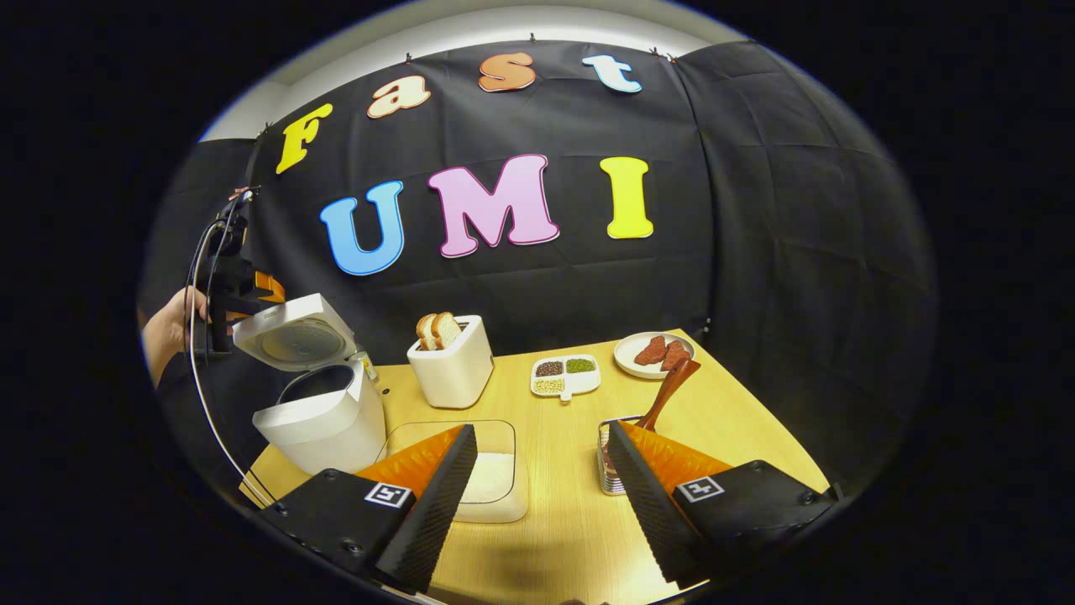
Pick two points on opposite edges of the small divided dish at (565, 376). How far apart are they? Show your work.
True span ≈ 16.1 cm
Edge pixels: (530, 383), (600, 375)
Span in pixels = sqrt((600 - 530)^2 + (383 - 375)^2) = 70 px
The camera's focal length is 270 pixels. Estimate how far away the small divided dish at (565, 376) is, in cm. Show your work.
Distance = focal length * true span / span in pixels = 270 * 16.1 / 70 = 62.1 cm
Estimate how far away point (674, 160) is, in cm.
71.2
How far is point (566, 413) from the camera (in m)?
0.486
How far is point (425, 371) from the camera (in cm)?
50.3
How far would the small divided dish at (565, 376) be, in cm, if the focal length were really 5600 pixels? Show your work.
Distance = focal length * true span / span in pixels = 5600 * 16.1 / 70 = 1288.0 cm
